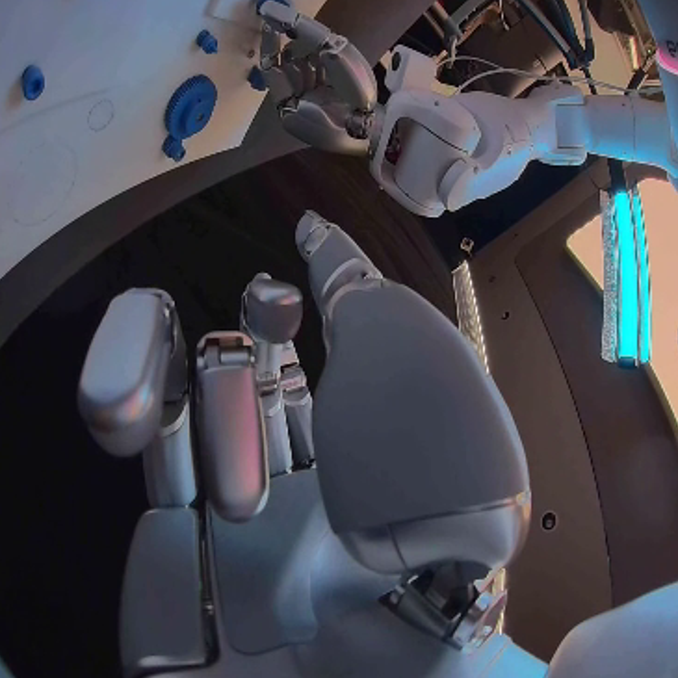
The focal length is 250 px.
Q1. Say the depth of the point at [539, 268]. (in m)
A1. About 1.8 m.

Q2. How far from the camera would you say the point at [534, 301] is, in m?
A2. Roughly 1.7 m.

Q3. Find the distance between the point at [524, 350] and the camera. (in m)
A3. Its depth is about 1.6 m.

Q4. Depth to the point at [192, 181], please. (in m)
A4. It's roughly 0.3 m from the lens.

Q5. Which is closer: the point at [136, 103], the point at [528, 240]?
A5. The point at [136, 103], by the look of it.

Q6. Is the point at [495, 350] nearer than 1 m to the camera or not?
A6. No

